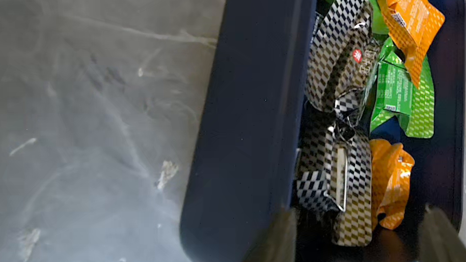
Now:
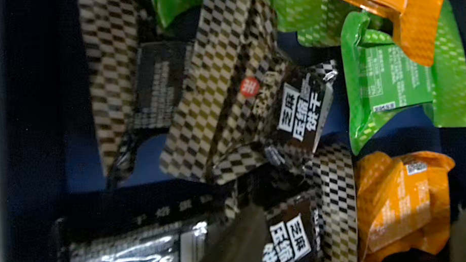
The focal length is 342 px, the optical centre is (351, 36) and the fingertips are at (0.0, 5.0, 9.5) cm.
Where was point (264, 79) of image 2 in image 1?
[365, 54]
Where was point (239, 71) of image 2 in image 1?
[350, 45]
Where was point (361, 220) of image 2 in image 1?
[374, 181]
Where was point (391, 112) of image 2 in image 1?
[391, 113]
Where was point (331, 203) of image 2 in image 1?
[356, 164]
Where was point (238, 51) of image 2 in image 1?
[349, 32]
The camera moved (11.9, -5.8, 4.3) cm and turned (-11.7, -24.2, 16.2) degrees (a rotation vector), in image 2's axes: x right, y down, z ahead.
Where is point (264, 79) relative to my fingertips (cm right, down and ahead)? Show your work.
Match in image 1: (365, 54)
Lens distortion: small
Without the rotation = (365, 54) rotated by (11.7, 24.2, -16.2) degrees = (516, -46)
Disparity in x = 516 - 264 = 252 px
Pixels from centre = 516 - 351 = 165 px
Depth = (focal length × move right - pixels from centre × move ahead) / disparity = (342 × 11.9 - 165 × 4.3) / 252 = (4069.8 - 709.5) / 252 = 3360.3 / 252 = 13.3 cm
Right of the camera = (x - centre x) × depth / focal length = (264 - 351) × 13.3 / 342 = -3.4 cm
Down from the camera = (y - centre y) × depth / focal length = (79 - 36) × 13.3 / 342 = 1.7 cm
Offset = (right, down, depth) - fingertips = (-3.4, 1.7, 13.3) - (0.0, 5.0, 9.5) = (-3.4, -3.3, 3.8) cm
Between the fingers? no
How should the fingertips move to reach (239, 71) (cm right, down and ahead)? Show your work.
Match in image 1: (350, 45)
Lens distortion: small
Without the rotation = (350, 45) rotated by (11.7, 24.2, -16.2) degrees = (495, -50)
Disparity in x = 495 - 239 = 256 px
Pixels from centre = 495 - 351 = 144 px
Depth = (focal length × move right - pixels from centre × move ahead) / disparity = (342 × 11.9 - 144 × 4.3) / 256 = (4069.8 - 619.2) / 256 = 3450.6 / 256 = 13.5 cm
Right of the camera = (x - centre x) × depth / focal length = (239 - 351) × 13.5 / 342 = -4.4 cm
Down from the camera = (y - centre y) × depth / focal length = (71 - 36) × 13.5 / 342 = 1.4 cm
Offset = (right, down, depth) - fingertips = (-4.4, 1.4, 13.5) - (0.0, 5.0, 9.5) = (-4.4, -3.6, 4.0) cm
Between the fingers? no
